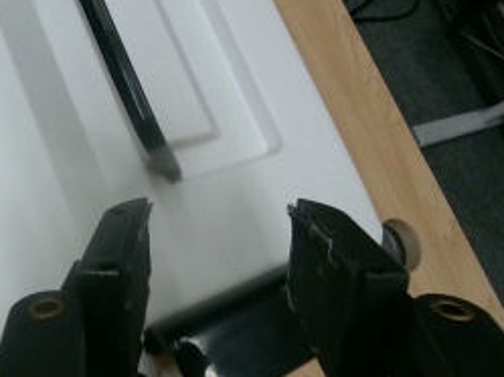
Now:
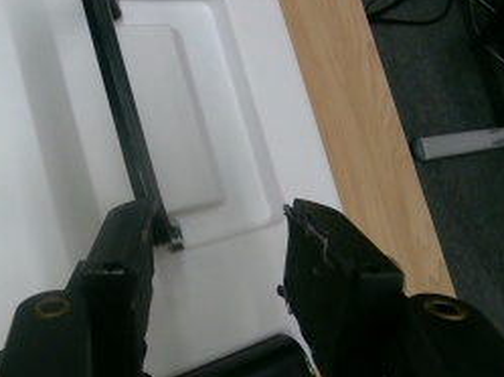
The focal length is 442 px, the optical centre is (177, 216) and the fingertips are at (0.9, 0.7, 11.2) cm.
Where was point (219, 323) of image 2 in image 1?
[216, 256]
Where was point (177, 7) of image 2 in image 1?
out of view
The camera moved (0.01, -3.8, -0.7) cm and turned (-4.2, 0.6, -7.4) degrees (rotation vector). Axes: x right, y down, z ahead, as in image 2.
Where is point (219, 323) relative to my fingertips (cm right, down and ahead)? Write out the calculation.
In image 1: (216, 256)
Lens distortion: small
Corrected for the turn = (216, 256) rotated by (4.2, -0.6, 7.4) degrees = (208, 228)
Shift in y = 228 - 323 = -95 px
Pixels from centre = 228 - 216 = 12 px
Depth = (focal length * move down - pixels from centre * move ahead) / shift = (442 * (-3.8) - 12 * (-0.7)) / (-95) = (-1679.6 - (-8.4)) / (-95) = -1671.2 / (-95) = 17.6 cm
Right of the camera = (x - centre x) * depth / focal length = (219 - 177) * 17.6 / 442 = 1.7 cm
Down from the camera = (y - centre y) * depth / focal length = (323 - 216) * 17.6 / 442 = 4.3 cm
From the fingertips = (right, down, depth) - fingertips = (1.7, 4.3, 17.6) - (0.9, 0.7, 11.2) = (0.8, 3.6, 6.4) cm
Would the fingertips close on that exact spot? no
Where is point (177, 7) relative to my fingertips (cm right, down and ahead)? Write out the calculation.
In image 1: out of view, so can't triangulate
Depth by eye ≈ 19.4 cm
Right of the camera = (x - centre x) * depth / focal length = (177 - 177) * 19.4 / 442 = 0.0 cm
Down from the camera = (y - centre y) * depth / focal length = (7 - 216) * 19.4 / 442 = -9.2 cm
From the fingertips = (right, down, depth) - fingertips = (0.0, -9.2, 19.4) - (0.9, 0.7, 11.2) = (-0.9, -9.9, 8.2) cm
Would the fingertips close on that exact spot? no
